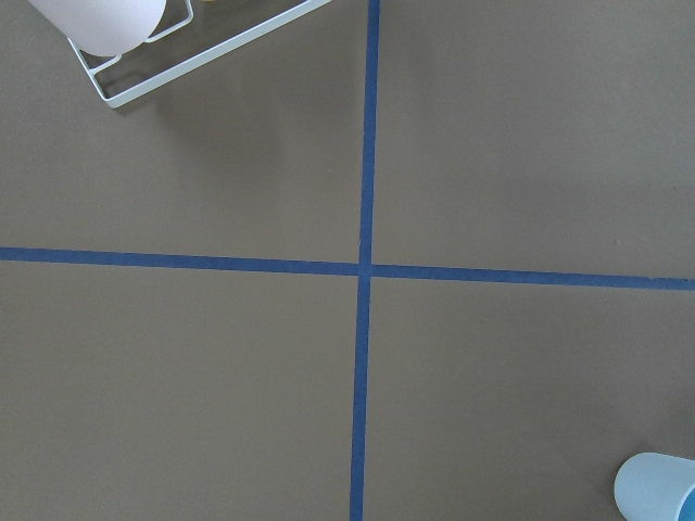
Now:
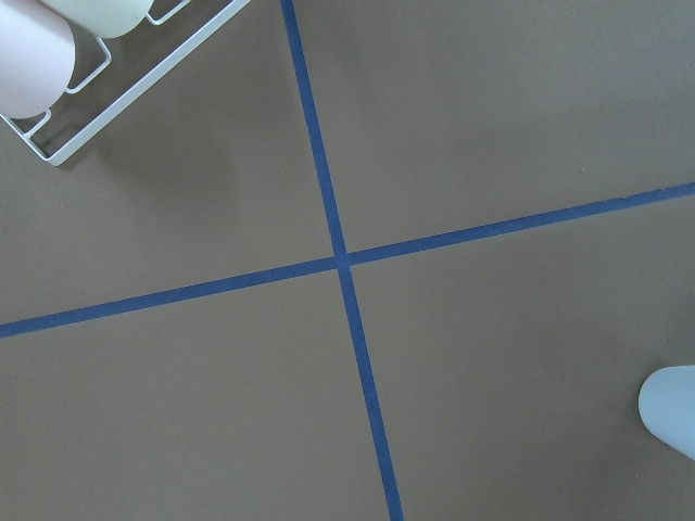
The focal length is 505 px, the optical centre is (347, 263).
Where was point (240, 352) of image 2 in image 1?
[244, 333]
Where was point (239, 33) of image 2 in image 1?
[321, 25]
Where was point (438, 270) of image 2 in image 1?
[454, 303]
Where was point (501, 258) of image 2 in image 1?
[518, 306]
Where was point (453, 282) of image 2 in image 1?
[466, 318]
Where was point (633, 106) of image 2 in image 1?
[681, 193]
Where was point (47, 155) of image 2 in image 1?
[106, 96]
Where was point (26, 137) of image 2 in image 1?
[91, 73]
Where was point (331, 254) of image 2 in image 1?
[356, 261]
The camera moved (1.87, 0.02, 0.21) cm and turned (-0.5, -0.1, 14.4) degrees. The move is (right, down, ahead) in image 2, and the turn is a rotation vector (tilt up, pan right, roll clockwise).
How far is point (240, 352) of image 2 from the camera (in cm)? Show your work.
Same point in image 1: (244, 333)
Lens distortion: small
Corrected for the turn = (244, 333) rotated by (0.5, 0.1, -14.4) degrees = (265, 352)
Shift in x = 265 - 240 = 25 px
Pixels from centre = 265 - 347 = -82 px
Depth = (focal length * move right - pixels from centre * move ahead) / shift = (505 * 1.87 - (-82) * 0.21) / 25 = (944.35 - (-17.22)) / 25 = 961.57 / 25 = 38.5 cm
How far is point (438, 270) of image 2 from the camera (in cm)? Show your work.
Same point in image 1: (454, 303)
Lens distortion: small
Corrected for the turn = (454, 303) rotated by (0.5, 0.1, -14.4) degrees = (461, 271)
Shift in x = 461 - 438 = 23 px
Pixels from centre = 461 - 347 = 114 px
Depth = (focal length * move right - pixels from centre * move ahead) / shift = (505 * 1.87 - 114 * 0.21) / 23 = (944.35 - 23.94) / 23 = 920.41 / 23 = 40.0 cm
